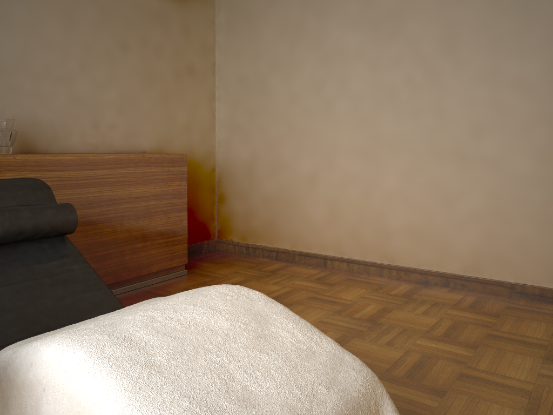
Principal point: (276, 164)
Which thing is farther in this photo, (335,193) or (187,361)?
(335,193)

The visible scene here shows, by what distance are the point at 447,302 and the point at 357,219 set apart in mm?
919

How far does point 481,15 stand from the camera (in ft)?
9.99

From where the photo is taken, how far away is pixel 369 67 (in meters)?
3.50

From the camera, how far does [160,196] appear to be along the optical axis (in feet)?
10.8

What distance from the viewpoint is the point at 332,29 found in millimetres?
3668

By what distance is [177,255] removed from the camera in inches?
135

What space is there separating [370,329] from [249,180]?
6.57 ft

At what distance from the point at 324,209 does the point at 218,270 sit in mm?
942

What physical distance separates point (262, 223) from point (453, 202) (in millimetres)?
1614

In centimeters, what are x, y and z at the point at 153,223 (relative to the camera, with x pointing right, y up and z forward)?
(-84, -40, 325)

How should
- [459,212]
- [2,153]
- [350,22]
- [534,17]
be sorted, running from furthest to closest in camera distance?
[350,22] > [459,212] > [534,17] > [2,153]

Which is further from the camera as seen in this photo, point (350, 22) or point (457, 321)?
point (350, 22)

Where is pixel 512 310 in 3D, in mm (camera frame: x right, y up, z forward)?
(1362, -841, 2750)

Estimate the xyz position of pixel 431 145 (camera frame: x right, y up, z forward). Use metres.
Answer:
(1.06, 0.13, 3.25)

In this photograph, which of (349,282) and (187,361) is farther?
(349,282)

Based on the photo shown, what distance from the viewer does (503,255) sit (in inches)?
119

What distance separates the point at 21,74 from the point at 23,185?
126cm

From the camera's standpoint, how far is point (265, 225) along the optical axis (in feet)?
13.4

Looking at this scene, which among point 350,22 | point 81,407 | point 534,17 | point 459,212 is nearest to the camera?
point 81,407

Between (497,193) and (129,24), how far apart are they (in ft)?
9.34

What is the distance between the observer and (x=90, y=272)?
6.13 ft

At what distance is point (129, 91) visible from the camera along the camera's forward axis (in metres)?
3.60
